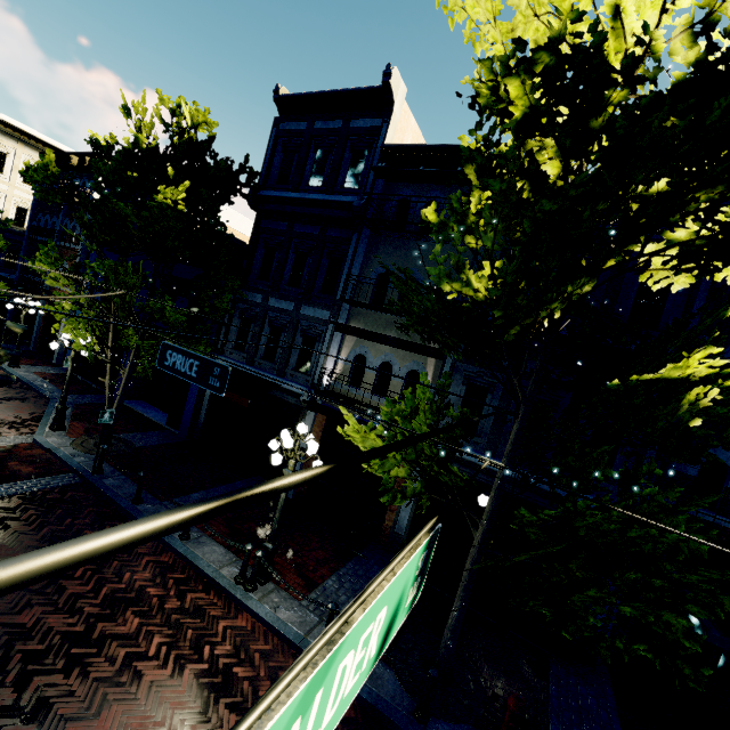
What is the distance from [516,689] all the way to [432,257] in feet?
27.9

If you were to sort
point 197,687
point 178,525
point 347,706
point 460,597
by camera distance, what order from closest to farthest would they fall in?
point 178,525 < point 347,706 < point 197,687 < point 460,597

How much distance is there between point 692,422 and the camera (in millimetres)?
3486

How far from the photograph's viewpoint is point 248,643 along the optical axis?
22.1ft

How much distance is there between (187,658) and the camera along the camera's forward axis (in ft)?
20.2

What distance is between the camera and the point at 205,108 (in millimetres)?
10234

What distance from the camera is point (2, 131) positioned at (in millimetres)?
23719

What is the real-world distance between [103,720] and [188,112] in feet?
42.0

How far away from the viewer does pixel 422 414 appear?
7902 mm

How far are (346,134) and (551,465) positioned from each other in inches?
489

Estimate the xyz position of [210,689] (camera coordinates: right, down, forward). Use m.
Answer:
(-2.45, 5.14, 5.78)

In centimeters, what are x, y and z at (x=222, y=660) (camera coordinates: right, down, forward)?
(-245, 510, 629)

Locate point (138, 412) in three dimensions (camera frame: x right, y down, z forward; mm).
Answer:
(-10351, 2164, 16688)

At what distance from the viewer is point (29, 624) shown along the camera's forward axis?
600cm

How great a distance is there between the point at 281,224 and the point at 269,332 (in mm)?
4357

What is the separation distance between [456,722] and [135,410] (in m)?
16.6

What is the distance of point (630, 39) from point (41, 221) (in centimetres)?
3080

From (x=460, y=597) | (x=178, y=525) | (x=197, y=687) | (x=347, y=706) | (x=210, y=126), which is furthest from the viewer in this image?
(x=210, y=126)

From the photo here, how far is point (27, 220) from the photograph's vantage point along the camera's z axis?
77.4 feet

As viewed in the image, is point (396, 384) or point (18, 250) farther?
point (18, 250)

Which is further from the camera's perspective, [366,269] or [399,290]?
[366,269]

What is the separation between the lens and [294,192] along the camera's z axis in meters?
13.8

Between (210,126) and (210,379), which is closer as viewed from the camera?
(210,379)
